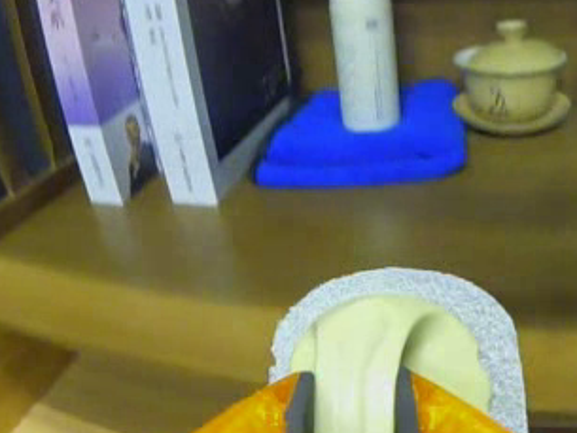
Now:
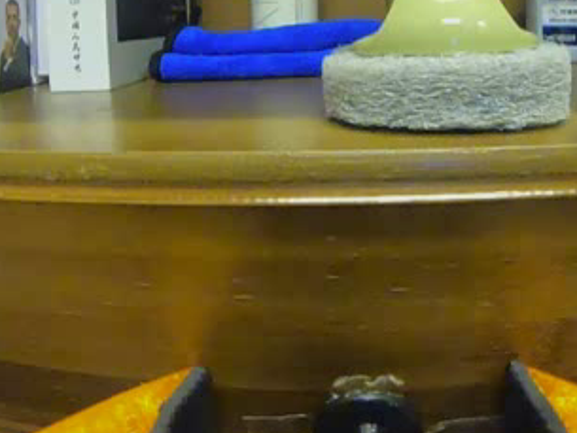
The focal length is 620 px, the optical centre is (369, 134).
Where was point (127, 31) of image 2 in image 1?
[227, 142]
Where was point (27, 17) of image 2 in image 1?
[145, 125]
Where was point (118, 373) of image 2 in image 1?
out of view
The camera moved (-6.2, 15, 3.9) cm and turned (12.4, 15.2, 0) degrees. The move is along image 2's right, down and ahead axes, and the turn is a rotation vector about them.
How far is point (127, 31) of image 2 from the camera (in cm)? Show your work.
Same point in image 1: (227, 142)
Lens distortion: too large to triangulate
Estimated depth: about 30.8 cm
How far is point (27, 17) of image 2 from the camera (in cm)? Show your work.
Same point in image 1: (145, 125)
Lens distortion: too large to triangulate
Estimated depth: about 30.7 cm
